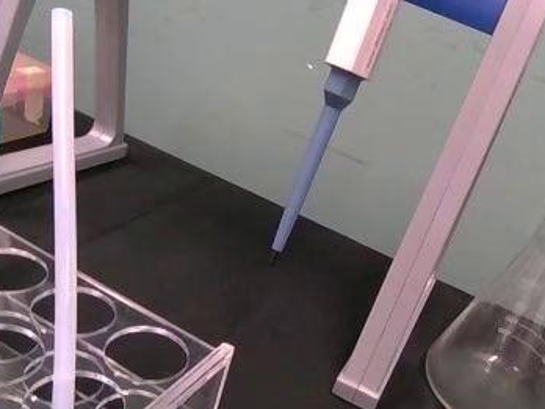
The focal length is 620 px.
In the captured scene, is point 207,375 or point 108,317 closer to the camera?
point 207,375

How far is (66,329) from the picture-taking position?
0.193m

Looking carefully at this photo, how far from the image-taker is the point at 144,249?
427mm

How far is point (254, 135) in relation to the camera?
839 millimetres

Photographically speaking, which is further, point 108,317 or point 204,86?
point 204,86

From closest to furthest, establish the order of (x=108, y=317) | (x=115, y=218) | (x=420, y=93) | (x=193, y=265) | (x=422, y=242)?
1. (x=422, y=242)
2. (x=108, y=317)
3. (x=193, y=265)
4. (x=115, y=218)
5. (x=420, y=93)

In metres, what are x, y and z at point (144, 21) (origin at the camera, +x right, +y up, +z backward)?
(-0.167, 0.245, -0.869)

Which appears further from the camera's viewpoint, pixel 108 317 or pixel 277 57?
pixel 277 57

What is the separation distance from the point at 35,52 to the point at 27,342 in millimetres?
749

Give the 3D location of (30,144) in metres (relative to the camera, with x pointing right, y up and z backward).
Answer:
(-0.188, 0.046, -0.519)

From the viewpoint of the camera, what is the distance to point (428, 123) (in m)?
0.713

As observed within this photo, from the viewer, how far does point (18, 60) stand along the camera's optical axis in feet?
1.679

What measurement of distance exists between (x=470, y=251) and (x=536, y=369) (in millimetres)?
422

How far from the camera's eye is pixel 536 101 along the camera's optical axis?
2.128ft

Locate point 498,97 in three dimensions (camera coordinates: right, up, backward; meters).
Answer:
(0.112, 0.053, -0.296)

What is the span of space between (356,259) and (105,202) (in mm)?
192

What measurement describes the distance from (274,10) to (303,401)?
0.561 m

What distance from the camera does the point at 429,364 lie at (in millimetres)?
362

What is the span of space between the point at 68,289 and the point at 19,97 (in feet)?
1.149

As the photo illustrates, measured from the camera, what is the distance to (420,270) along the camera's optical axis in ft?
1.038

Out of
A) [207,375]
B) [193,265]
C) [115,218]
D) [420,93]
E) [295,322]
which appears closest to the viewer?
[207,375]

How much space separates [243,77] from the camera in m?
0.822

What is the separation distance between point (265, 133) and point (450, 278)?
1.003ft
